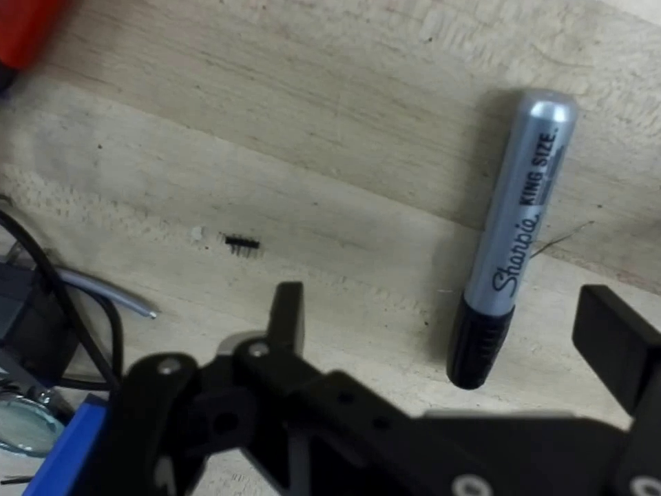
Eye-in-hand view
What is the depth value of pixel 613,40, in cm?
I'd estimate 16.6 centimeters.

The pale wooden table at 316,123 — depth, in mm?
Close to 195 millimeters.

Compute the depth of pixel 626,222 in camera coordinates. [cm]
20.2 centimeters.

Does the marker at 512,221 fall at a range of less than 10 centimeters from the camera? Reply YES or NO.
NO

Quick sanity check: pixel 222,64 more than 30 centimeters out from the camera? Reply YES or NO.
NO

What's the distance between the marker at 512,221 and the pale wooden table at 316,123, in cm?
Close to 8.3 centimeters.

